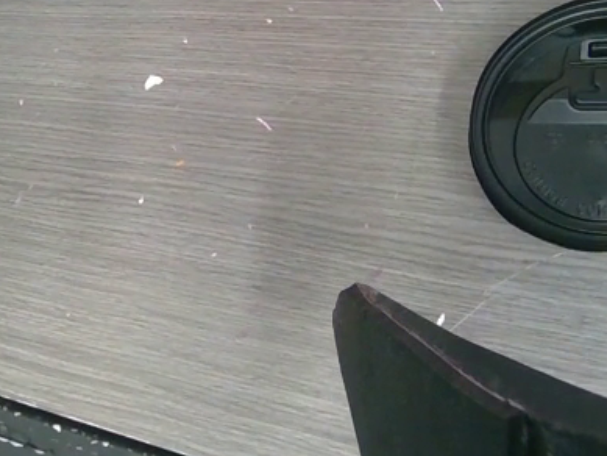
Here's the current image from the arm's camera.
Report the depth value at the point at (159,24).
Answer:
Estimated at 347 millimetres.
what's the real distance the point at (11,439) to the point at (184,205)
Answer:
That's roughly 175 millimetres.
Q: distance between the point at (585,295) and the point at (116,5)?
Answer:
I get 265 millimetres.
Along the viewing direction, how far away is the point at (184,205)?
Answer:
Its depth is about 347 millimetres.
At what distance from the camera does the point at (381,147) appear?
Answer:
Around 328 millimetres.
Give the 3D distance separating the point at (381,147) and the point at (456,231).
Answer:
My estimate is 51 millimetres.
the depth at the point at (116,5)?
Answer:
The point at (116,5) sits about 351 millimetres away.
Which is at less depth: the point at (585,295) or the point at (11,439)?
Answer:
That would be the point at (585,295).
